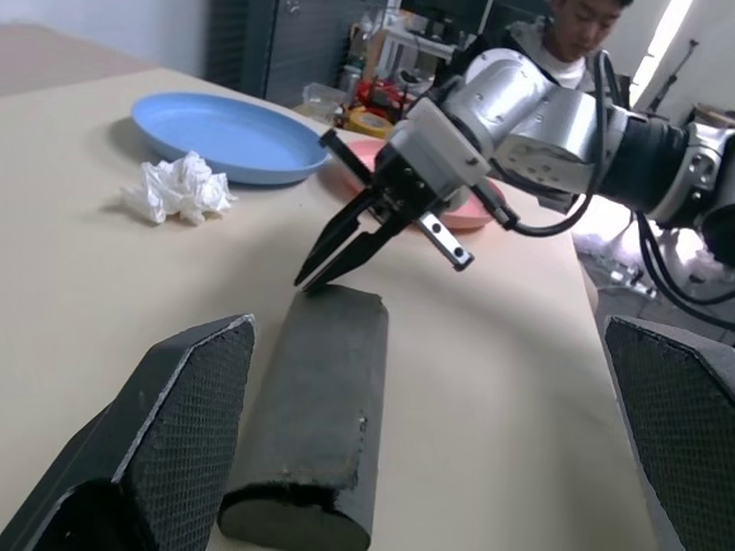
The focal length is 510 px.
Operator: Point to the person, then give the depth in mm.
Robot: (587, 18), 1010mm
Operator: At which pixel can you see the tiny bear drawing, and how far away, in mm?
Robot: I can't find the tiny bear drawing in this picture.
